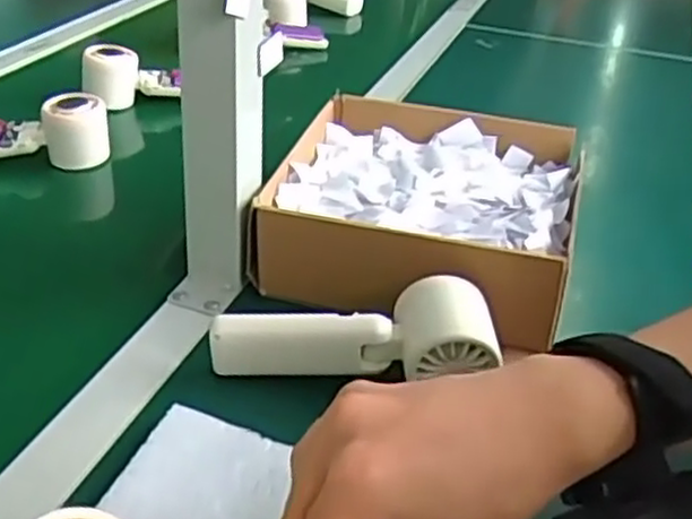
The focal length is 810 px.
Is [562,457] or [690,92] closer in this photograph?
[562,457]

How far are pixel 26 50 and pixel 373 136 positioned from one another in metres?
0.55

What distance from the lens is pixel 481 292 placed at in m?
0.50

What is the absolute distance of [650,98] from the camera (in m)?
1.05

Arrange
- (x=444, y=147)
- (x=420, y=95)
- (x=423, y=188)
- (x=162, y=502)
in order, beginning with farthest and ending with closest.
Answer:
(x=420, y=95) > (x=444, y=147) > (x=423, y=188) > (x=162, y=502)

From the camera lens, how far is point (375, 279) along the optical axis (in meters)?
0.53

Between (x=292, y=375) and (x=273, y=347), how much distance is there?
26mm

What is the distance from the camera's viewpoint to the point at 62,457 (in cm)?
43.4

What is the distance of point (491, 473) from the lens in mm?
309

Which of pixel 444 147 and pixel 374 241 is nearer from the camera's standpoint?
pixel 374 241

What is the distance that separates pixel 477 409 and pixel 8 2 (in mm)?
1192

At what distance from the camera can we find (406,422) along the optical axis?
0.31 meters

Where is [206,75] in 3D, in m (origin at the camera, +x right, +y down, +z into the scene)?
(-0.085, -0.112, 0.478)

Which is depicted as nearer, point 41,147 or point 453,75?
point 41,147

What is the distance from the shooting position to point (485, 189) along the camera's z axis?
0.59 meters

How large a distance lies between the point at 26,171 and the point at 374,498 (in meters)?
0.53

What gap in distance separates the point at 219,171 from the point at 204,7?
4.32 inches

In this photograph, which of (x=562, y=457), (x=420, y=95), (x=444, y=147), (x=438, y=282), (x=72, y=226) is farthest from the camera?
(x=420, y=95)

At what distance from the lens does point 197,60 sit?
1.554 feet

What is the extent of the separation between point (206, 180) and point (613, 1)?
3.897 ft

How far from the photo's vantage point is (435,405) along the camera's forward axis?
1.040ft

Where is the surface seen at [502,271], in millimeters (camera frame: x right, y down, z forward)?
(94, 7, 501)

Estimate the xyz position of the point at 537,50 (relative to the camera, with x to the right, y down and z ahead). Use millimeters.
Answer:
(261, -286, 1110)
